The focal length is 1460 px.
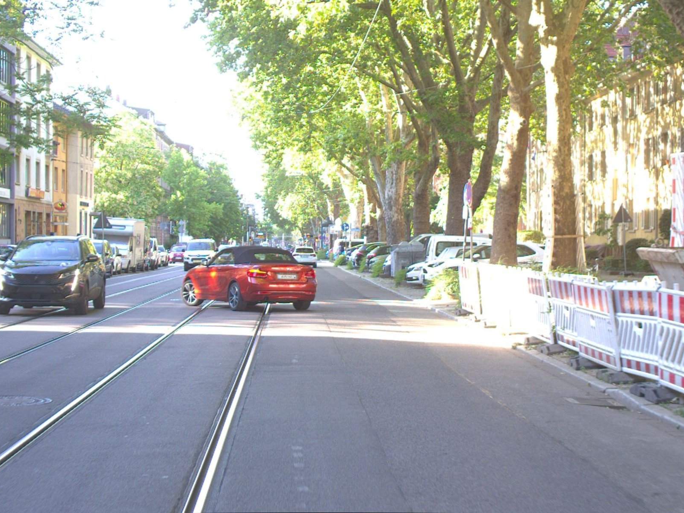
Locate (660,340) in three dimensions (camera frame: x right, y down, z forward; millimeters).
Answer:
(3297, 857, 15226)

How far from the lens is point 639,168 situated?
77.4 metres

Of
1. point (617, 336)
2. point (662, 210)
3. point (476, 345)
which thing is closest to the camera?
point (617, 336)

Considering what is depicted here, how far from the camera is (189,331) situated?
24.5 meters

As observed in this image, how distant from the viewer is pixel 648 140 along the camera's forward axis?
7552 centimetres

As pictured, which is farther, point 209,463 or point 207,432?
point 207,432

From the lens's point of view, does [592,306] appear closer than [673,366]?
No

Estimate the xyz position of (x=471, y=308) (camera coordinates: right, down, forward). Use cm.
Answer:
(276, 112, 3136)

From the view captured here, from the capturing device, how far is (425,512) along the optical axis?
27.2ft

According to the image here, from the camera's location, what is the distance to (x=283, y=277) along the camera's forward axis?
31229 mm

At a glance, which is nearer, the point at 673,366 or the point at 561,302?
the point at 673,366

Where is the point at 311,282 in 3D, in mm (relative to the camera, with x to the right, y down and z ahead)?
(-647, 565, 31469)

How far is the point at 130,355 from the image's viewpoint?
63.3ft

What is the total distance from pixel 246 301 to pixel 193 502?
23.3 meters

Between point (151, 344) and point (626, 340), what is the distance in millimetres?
7432

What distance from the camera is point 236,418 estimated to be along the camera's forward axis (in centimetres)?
1284

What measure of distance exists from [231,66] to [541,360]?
4505cm

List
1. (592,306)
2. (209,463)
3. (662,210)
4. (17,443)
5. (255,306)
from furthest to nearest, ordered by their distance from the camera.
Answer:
1. (662,210)
2. (255,306)
3. (592,306)
4. (17,443)
5. (209,463)

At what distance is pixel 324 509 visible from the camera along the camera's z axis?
830cm

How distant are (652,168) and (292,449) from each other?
65.7 meters

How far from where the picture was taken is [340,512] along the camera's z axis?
27.2ft

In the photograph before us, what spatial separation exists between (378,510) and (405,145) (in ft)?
228

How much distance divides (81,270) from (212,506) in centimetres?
2225
